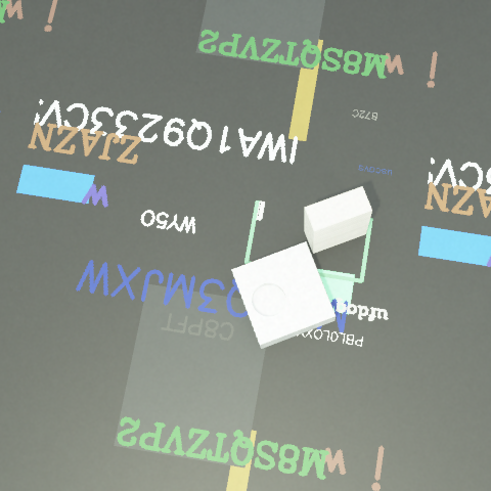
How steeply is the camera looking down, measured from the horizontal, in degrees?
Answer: 75 deg
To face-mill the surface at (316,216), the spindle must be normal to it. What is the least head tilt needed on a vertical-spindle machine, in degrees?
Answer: 0 deg
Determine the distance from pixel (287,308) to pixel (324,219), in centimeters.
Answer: 8.8cm
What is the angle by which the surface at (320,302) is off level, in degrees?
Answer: 0 deg
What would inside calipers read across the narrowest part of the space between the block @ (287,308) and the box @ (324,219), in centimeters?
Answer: 0.4cm
